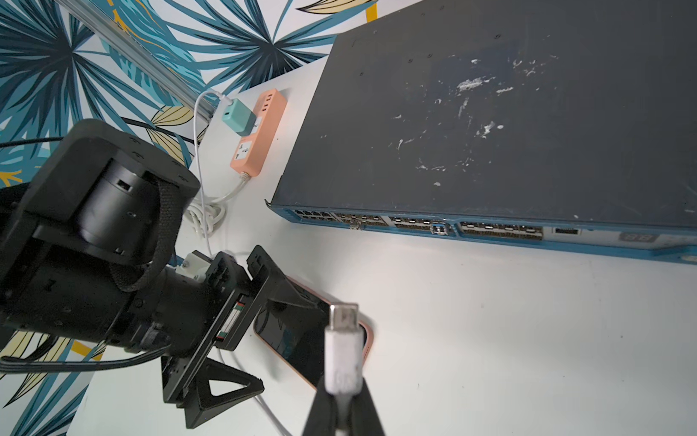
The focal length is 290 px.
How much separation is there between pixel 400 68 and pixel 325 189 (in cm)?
16.5

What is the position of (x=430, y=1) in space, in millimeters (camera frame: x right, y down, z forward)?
(103, -255, 375)

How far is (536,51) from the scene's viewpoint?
0.264m

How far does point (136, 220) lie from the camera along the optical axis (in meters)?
0.161

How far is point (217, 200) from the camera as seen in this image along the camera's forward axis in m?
0.511

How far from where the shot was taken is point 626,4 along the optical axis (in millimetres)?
237

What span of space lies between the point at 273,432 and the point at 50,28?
2.563ft

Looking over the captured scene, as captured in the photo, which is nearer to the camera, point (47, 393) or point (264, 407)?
point (264, 407)

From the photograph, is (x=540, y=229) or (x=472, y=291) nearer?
(x=540, y=229)

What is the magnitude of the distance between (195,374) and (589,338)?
11.39 inches

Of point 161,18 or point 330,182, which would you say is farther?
point 161,18

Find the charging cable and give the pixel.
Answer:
(341, 346)

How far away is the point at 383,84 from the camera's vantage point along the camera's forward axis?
357 mm

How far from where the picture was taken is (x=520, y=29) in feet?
0.927

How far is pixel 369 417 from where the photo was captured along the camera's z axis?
7.3 centimetres

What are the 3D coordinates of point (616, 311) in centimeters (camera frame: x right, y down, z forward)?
(18.1, 5.9, 19.8)

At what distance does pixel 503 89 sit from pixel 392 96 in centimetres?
11.7

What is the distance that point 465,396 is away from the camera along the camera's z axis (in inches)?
8.60
